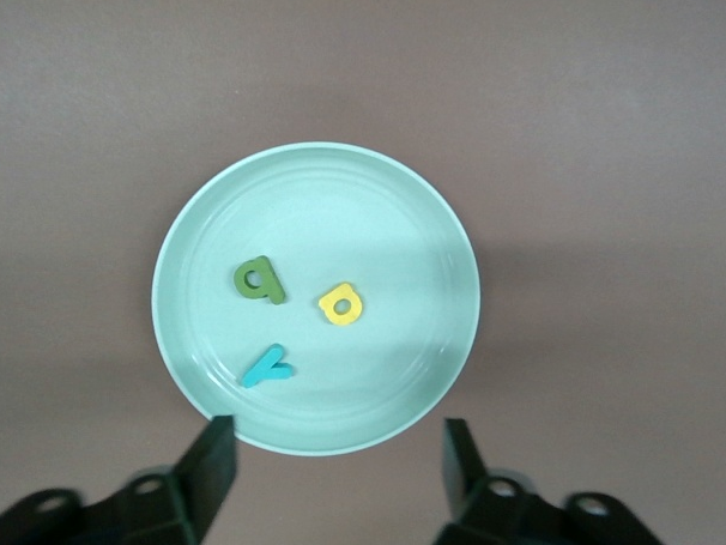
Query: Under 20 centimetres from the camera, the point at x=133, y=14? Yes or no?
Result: no
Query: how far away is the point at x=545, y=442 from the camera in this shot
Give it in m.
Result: Estimated at 0.351 metres.
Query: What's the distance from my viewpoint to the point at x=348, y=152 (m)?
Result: The depth is 0.268 metres.
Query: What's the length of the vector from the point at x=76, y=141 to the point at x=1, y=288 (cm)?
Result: approx 10.2 centimetres
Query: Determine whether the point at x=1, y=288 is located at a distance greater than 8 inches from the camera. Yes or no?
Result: yes
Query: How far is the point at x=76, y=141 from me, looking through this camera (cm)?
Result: It's about 27.4 centimetres away.
